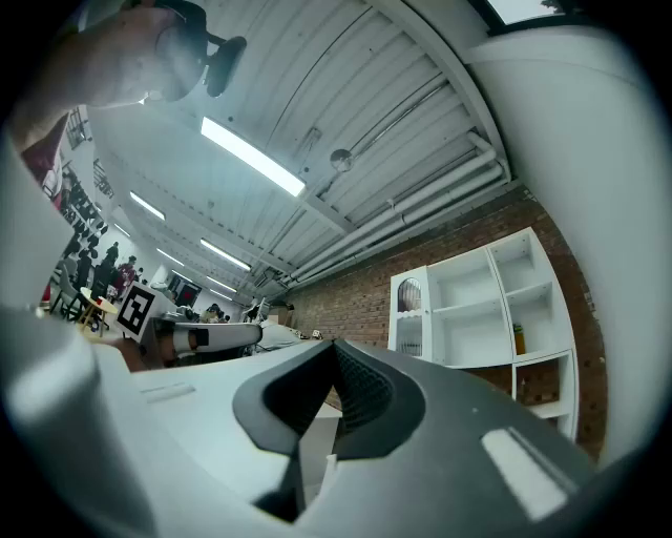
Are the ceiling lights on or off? The ceiling lights are on.
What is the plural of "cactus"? The plural of "cactus" is "cacti" or "cactuses".
Say how far the point at (444,374) is from the point at (194,261). Roughly is fine. Use a full sentence. Taking depth into account, the point at (444,374) and the point at (194,261) are 6.2 m apart.
Which is more close to camera, the point at pixel (408,314) or the point at (194,261)? Use a full sentence. The nearer to the camera, of the point at pixel (408,314) and the point at (194,261), is the point at pixel (408,314).
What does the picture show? It shows a gripper's wide-angle view of a busy workspace with a brick wall, white shelves and a white ceiling.
If you stretched a string from the point at (228,310) straight to the point at (340,195), how long would it be? Roughly is fine. Use a full sentence. The real-world distance between the point at (228,310) and the point at (340,195) is approximately 5.1 m.
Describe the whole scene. A fisheye view from a gripper shows a large indoor room with a white corrugated ceiling, pipes and long bright lights. A white shelving unit stands against a brick wall on the right, while chairs and other clutter fill the far left. Dark gripper fingers and a white surface are in the foreground, with a black-and-white square marker to the left.
How far are the point at pixel (408,314) and the point at (249,236) from each other? Roughly is fine. Use a full sentence. Going straight from the point at pixel (408,314) to the point at (249,236) covers 3.0 m.
